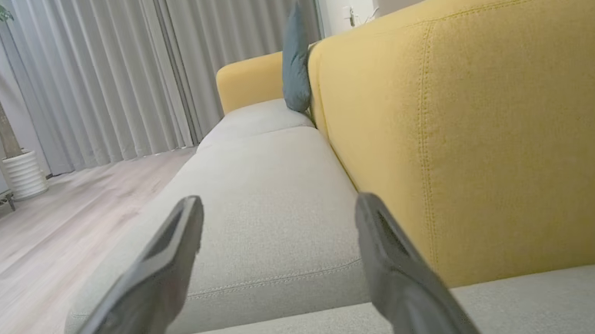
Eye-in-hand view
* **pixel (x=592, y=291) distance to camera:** 379 millimetres
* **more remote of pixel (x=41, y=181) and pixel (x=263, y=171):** pixel (x=41, y=181)
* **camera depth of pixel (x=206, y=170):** 1152 millimetres
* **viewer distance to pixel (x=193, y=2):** 3475 millimetres
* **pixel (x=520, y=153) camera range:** 464 millimetres
